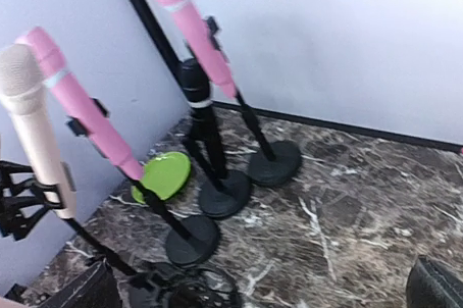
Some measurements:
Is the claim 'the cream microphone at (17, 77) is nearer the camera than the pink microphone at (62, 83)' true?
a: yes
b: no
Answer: a
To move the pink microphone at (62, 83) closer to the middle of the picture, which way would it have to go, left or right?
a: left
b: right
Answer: b
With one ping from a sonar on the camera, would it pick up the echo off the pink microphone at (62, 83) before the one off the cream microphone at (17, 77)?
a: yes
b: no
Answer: b
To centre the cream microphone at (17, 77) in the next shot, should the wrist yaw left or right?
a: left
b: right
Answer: a
